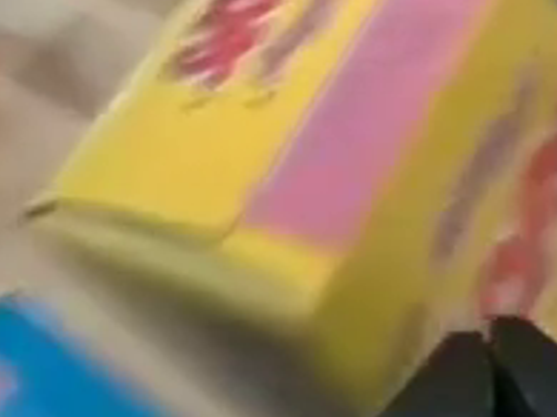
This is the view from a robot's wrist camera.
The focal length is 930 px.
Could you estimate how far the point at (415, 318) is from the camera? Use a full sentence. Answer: Relative to the camera, the point at (415, 318) sits at a depth of 11.6 centimeters.
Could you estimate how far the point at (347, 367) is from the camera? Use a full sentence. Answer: Relative to the camera, the point at (347, 367) sits at a depth of 10.6 centimeters.
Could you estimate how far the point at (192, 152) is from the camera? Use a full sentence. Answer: Relative to the camera, the point at (192, 152) sits at a depth of 11.2 centimeters.
